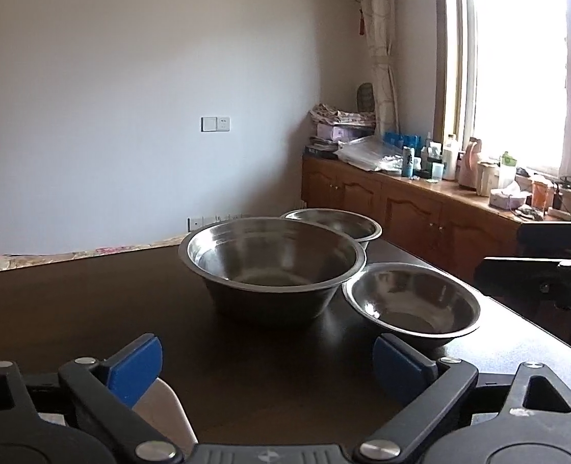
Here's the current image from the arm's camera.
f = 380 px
Camera-to-point (329, 80) range? 2.26 metres
What's the depth to point (132, 56)? 1.72 metres
The large bowl at (272, 270) and the low wooden cabinet at (419, 209): which one is nearer to the camera? the large bowl
Which object, the smaller bowl at (411, 303) or the dark table at (11, 337), has more distance to the camera? the smaller bowl
what depth is point (264, 378) at 0.26 metres
Which one is farther, camera-wise: point (431, 164) or point (334, 93)? point (334, 93)
